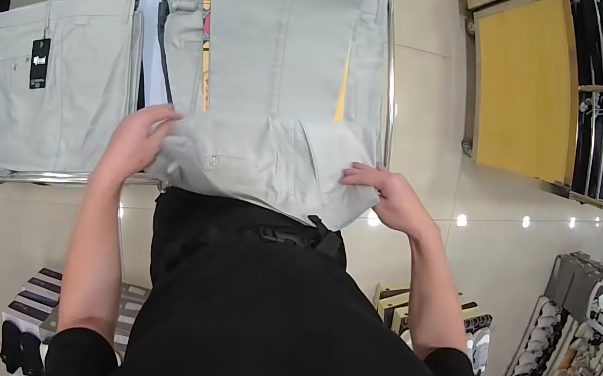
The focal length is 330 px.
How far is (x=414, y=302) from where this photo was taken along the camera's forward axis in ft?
1.42

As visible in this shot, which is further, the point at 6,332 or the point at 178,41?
the point at 6,332

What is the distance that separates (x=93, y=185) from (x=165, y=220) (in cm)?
17.8

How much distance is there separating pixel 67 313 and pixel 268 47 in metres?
0.47

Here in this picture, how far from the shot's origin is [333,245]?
419mm

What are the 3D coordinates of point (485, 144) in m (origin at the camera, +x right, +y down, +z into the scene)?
(0.793, -0.184, 1.247)

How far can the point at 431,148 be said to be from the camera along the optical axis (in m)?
1.42

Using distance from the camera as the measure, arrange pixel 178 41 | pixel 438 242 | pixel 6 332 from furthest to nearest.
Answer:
pixel 6 332 > pixel 178 41 > pixel 438 242

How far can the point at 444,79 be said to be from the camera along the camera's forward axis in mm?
1374

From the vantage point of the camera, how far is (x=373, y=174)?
0.46 meters

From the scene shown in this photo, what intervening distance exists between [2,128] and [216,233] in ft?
1.82

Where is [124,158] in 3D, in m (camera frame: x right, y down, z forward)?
(-0.210, -0.037, 0.352)

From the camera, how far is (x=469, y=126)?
1.38 m

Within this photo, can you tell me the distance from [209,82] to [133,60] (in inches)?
6.93

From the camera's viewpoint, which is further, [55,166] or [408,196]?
[55,166]

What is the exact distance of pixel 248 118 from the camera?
529mm

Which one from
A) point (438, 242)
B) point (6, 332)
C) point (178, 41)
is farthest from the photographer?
point (6, 332)

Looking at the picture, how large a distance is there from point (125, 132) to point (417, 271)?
430mm

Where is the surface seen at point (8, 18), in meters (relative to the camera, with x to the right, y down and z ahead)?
(-0.574, -0.363, 0.399)

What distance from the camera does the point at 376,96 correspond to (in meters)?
0.57

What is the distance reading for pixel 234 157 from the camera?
0.51m

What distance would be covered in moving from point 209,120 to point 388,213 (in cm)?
31.1
